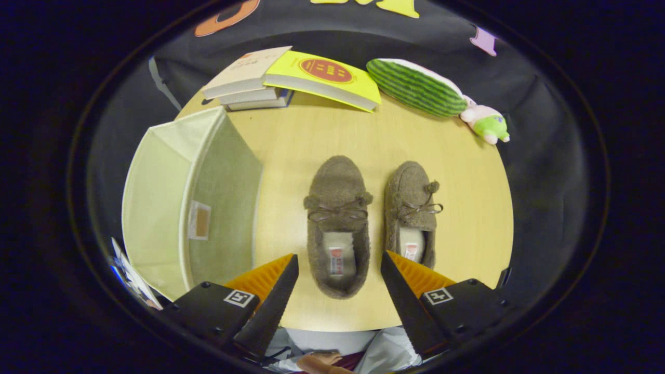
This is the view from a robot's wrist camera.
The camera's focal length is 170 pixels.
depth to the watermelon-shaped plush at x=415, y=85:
29.7 cm
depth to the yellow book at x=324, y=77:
28.3 cm
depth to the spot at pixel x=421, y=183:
24.5 cm
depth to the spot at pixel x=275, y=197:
27.3 cm
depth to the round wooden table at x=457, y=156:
36.4 cm
